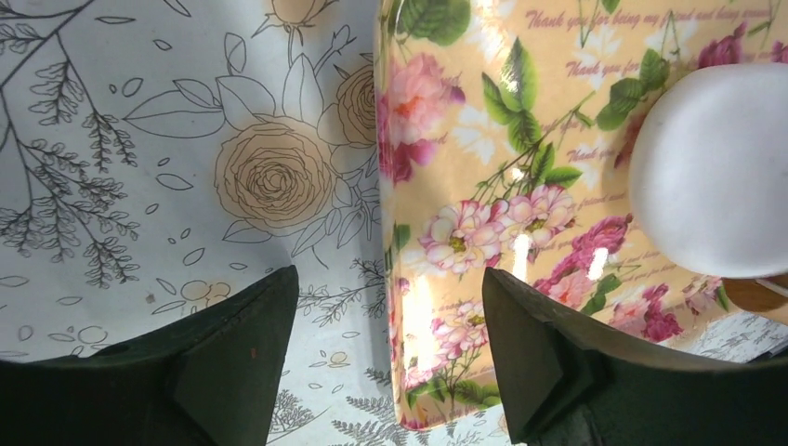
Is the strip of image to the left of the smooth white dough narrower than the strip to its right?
no
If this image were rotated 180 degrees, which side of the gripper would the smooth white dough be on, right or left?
left
